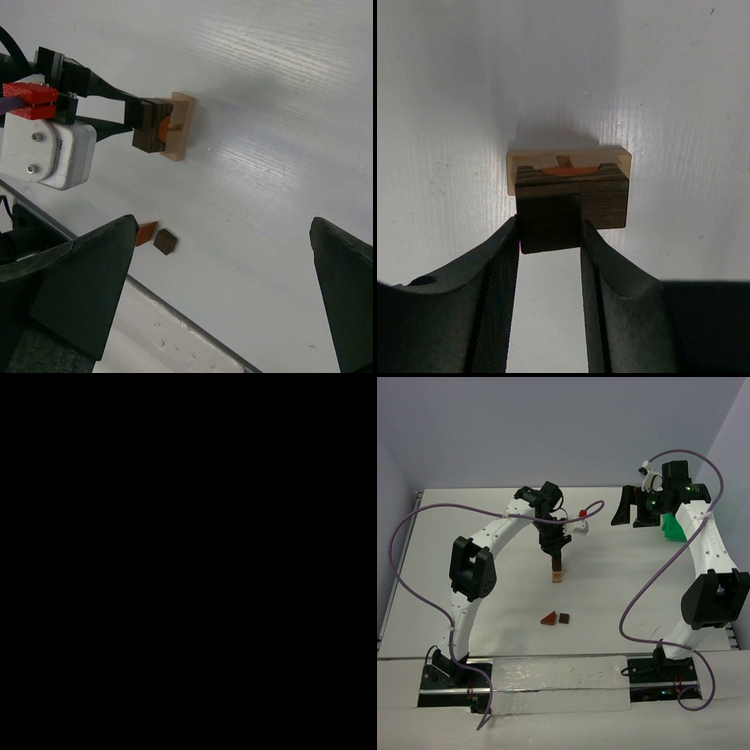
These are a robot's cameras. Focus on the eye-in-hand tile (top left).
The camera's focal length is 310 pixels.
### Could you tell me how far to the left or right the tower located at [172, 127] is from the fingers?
Around 7.3 cm left.

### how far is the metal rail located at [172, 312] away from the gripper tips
Close to 41.8 cm.

